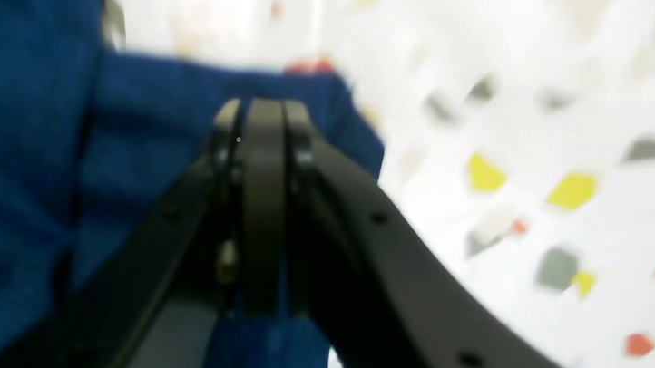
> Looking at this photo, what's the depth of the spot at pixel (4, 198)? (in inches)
Roughly 4.8 inches from the viewpoint.
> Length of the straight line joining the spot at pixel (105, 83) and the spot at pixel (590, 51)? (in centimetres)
My estimate is 12.8 centimetres.
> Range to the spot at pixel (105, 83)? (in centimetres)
Looks like 12.0 centimetres.
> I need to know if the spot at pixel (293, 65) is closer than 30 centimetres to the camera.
Yes
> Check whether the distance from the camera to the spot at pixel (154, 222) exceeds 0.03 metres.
Yes
